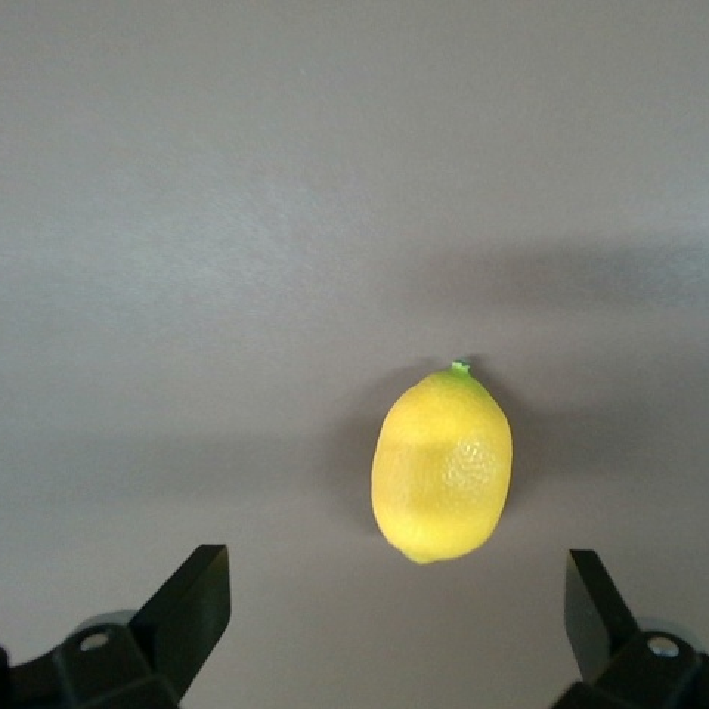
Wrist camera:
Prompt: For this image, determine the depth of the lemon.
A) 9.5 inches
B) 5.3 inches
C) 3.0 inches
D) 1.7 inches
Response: A)

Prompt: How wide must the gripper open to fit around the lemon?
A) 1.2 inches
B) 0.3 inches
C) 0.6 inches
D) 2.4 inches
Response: D)

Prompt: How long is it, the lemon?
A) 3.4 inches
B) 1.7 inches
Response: A)

